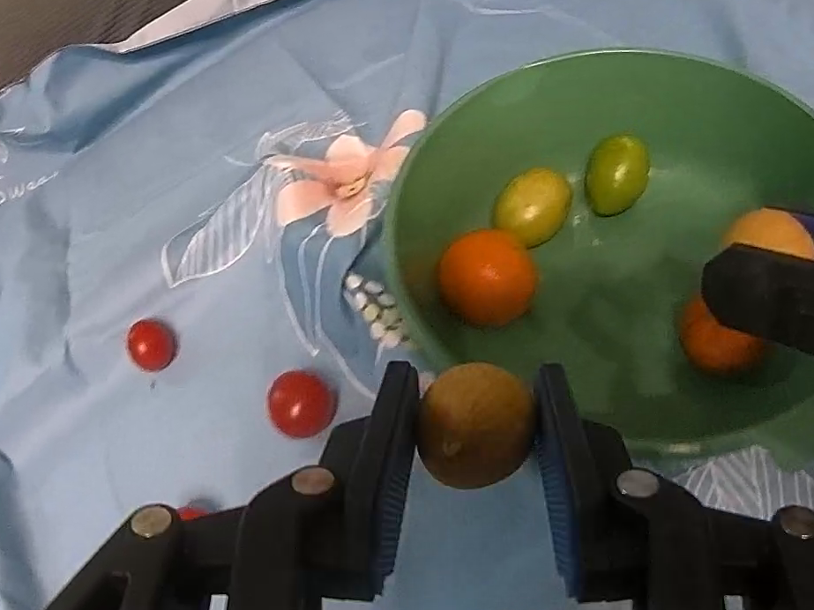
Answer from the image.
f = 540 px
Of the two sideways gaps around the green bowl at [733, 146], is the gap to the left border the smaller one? no
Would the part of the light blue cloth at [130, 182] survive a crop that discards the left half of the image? no
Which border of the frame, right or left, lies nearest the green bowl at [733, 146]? right
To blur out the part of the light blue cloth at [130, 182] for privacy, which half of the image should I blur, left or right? left
